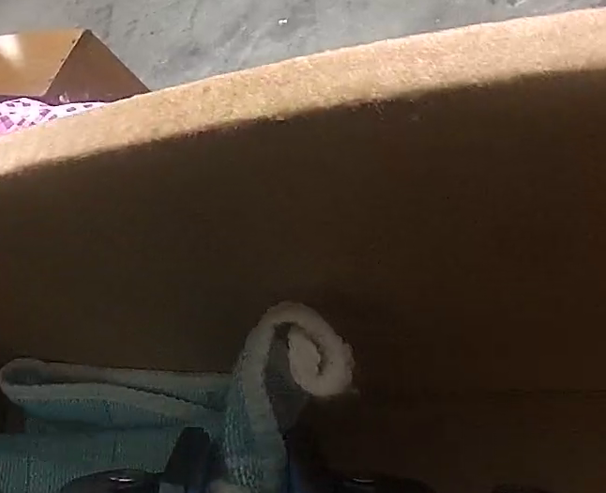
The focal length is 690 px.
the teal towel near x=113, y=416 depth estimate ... 17.1 cm
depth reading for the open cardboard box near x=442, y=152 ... 9.6 cm
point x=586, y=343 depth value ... 14.1 cm
